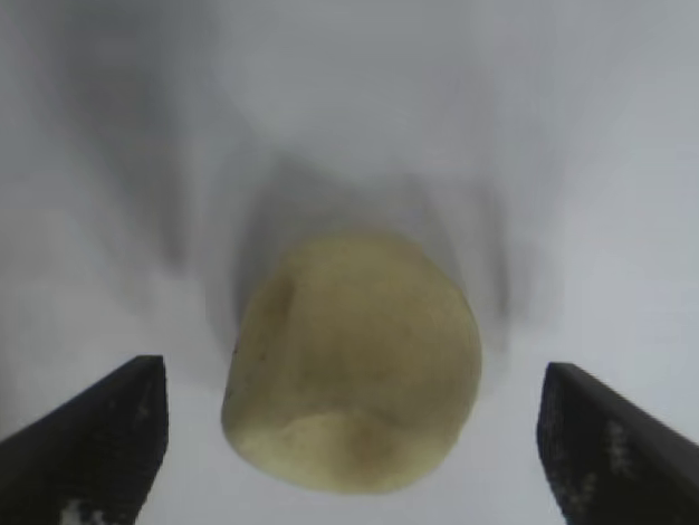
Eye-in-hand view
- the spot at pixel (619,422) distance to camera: 94 mm.
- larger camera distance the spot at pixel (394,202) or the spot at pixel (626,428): The spot at pixel (394,202).
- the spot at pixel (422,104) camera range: 139 mm.
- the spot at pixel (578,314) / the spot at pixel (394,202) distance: 55 mm.
